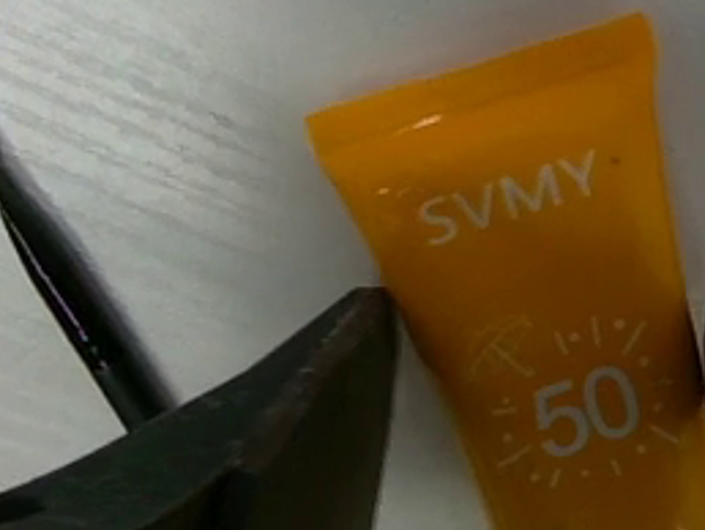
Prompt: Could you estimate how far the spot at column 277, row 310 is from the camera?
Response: I'd say 155 millimetres.

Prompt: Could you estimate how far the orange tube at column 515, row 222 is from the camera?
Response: I'd say 130 millimetres.

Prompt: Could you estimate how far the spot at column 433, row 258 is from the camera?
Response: I'd say 134 millimetres.

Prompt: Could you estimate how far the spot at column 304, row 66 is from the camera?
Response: I'd say 141 millimetres.

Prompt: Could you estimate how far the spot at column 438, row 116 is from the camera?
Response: I'd say 129 millimetres.

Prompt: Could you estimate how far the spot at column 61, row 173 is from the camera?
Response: I'd say 148 millimetres.

